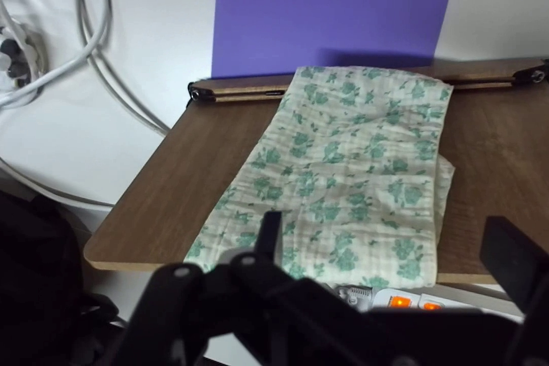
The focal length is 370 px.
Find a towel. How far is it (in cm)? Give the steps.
Position in the image: (345, 168)
Endpoints: (243, 164), (449, 185)
Span in pixels = sqrt((449 - 243)^2 + (185 - 164)^2) = 207 px
Actual span: about 16.2 cm
Distance from the camera = focal length * actual span / span in pixels = 370 * 16.2 / 207 = 29.0 cm
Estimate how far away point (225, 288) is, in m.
0.11
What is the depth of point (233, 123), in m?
0.40
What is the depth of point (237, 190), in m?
0.29
